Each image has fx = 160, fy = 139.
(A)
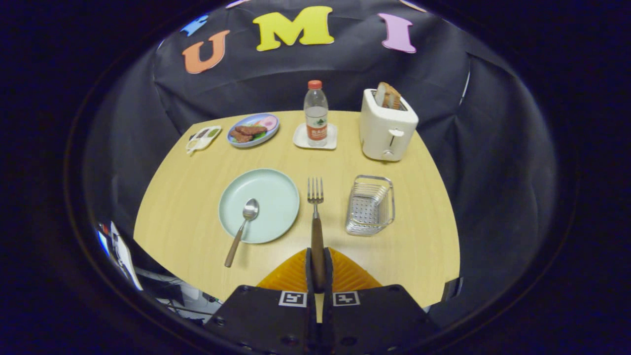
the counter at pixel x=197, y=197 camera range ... 0.37 m
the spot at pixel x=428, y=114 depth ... 0.62 m
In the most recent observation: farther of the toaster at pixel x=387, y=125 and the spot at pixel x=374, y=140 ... the spot at pixel x=374, y=140
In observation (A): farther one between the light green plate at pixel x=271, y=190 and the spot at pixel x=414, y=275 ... the light green plate at pixel x=271, y=190
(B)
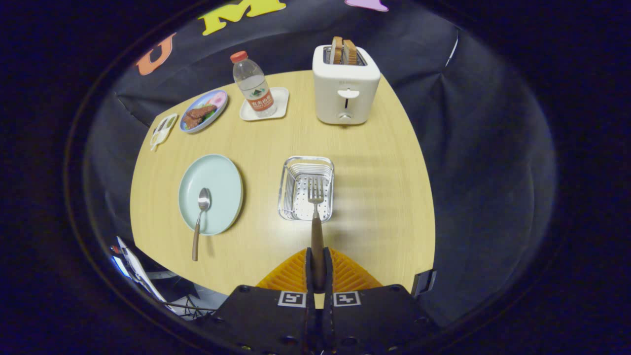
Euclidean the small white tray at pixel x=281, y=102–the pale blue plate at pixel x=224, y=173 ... 0.26 m
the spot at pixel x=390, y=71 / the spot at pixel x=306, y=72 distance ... 0.39 m
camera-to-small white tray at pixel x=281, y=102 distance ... 0.38 m
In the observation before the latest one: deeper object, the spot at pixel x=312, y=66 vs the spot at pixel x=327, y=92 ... the spot at pixel x=327, y=92
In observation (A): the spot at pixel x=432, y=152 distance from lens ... 0.82 m
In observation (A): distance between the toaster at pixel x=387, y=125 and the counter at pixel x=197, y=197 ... 0.56 m
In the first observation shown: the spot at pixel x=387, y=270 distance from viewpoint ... 0.24 m
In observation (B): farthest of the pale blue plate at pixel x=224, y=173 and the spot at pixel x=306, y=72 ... the spot at pixel x=306, y=72
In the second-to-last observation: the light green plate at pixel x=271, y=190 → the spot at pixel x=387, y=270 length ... 0.33 m
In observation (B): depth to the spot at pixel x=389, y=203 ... 0.30 m
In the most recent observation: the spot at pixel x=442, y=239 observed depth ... 0.29 m
